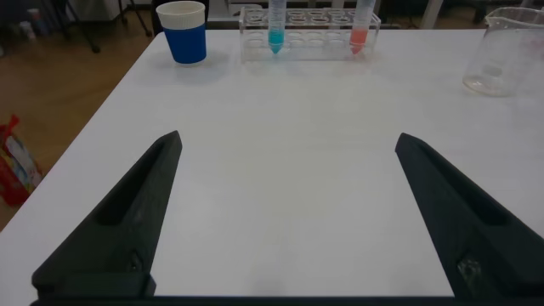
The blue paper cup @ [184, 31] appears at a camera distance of 43.7 cm.
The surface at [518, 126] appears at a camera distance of 36.5 cm.
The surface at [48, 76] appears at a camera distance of 196.4 cm.
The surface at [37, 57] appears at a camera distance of 218.9 cm.
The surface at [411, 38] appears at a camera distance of 58.4 cm.
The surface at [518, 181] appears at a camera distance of 29.6 cm.
